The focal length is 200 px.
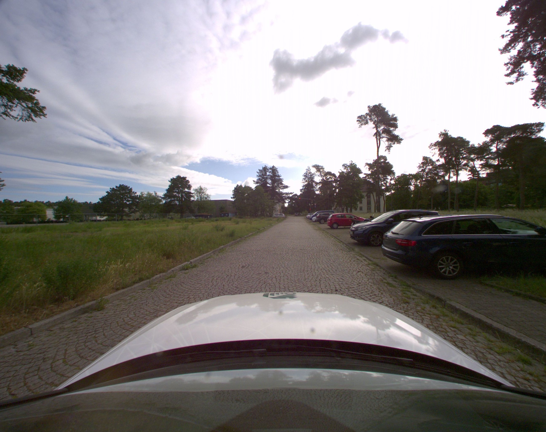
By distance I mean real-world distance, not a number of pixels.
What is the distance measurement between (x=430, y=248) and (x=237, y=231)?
1174 cm

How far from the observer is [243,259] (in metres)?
7.09

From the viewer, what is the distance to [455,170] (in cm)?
4886

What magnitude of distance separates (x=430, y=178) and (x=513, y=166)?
80.6ft

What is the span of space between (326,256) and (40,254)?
8642mm

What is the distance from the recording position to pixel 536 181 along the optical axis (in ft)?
130

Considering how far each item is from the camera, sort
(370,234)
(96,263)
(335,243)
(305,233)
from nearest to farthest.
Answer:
(96,263) → (370,234) → (335,243) → (305,233)

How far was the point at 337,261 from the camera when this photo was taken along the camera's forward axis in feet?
21.5

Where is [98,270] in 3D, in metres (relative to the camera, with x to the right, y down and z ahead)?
(-3.64, 1.12, 4.18)

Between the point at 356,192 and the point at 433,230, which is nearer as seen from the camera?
the point at 433,230

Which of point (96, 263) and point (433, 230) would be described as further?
point (433, 230)

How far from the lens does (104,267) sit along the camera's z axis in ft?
14.1

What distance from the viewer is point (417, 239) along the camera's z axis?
4.87 metres

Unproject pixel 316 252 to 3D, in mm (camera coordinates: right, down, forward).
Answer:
(1543, 1446, 7952)

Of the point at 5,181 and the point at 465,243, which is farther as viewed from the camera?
the point at 5,181

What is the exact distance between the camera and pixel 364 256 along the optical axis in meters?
7.42

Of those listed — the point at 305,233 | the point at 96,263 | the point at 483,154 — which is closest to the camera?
the point at 96,263

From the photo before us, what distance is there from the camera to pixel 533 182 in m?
40.1

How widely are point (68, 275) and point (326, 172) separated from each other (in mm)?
62984

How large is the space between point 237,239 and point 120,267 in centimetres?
760

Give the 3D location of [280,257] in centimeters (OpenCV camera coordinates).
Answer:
(13, 148, 713)

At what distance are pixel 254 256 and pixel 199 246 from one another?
9.67 ft

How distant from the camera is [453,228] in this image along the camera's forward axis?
5.78 meters
